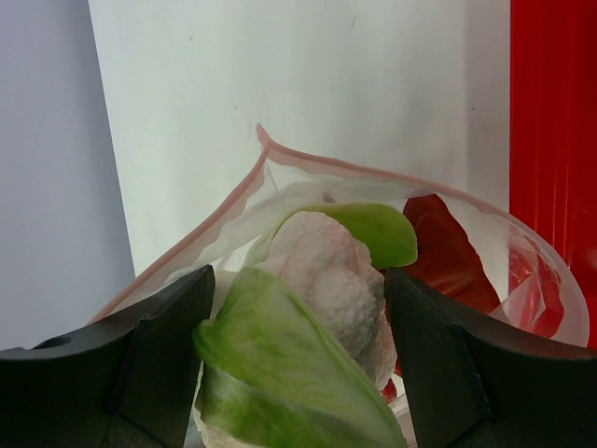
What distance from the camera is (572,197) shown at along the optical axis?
22.8cm

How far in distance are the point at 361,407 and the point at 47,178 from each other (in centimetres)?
65.2

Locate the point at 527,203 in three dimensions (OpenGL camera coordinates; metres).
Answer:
(0.113, 0.013, -0.182)

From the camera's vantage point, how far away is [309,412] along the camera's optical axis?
95 millimetres

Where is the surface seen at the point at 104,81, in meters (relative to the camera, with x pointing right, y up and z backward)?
(-0.316, 0.233, -0.577)

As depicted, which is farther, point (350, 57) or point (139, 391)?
point (350, 57)

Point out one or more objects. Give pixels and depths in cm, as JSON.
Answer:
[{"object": "narrow pink-red zipper strip", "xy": [249, 183], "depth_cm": 41.4}]

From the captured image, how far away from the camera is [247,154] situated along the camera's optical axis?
40.6 cm

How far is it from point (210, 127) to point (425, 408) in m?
0.402

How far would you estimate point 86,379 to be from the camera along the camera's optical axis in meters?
0.063

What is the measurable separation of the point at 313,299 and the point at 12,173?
0.614 meters

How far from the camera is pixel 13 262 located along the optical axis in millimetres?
554

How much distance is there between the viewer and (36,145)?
1.841 feet

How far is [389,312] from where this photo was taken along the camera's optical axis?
14.2cm

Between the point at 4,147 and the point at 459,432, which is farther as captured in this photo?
the point at 4,147

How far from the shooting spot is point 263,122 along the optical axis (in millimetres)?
382

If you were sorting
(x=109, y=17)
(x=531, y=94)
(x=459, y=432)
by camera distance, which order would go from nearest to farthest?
(x=459, y=432)
(x=531, y=94)
(x=109, y=17)

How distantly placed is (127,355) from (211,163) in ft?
1.295
